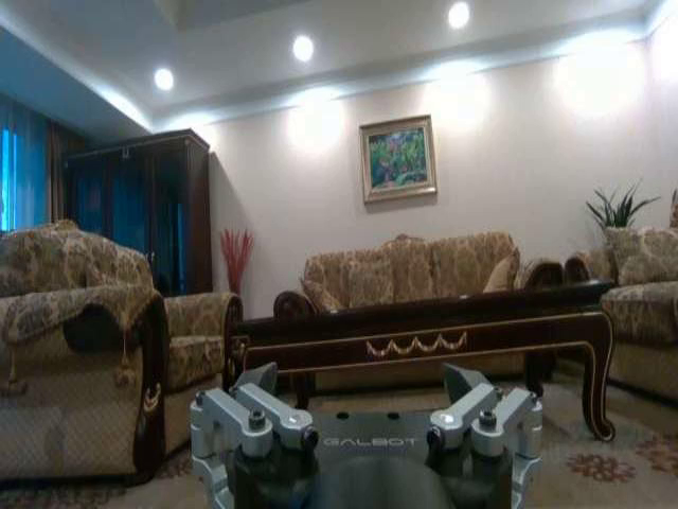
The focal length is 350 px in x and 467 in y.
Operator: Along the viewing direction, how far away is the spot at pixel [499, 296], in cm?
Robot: I'd say 147.9 centimeters.
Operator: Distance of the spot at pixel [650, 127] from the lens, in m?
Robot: Roughly 3.332 meters from the viewpoint.
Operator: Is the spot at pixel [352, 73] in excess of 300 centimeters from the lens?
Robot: Yes
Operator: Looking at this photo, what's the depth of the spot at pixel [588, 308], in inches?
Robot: Roughly 56.9 inches from the viewpoint.
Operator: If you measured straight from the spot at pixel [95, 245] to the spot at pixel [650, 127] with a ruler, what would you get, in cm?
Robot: ~474.8 centimeters
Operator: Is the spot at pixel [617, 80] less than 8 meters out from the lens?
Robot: Yes
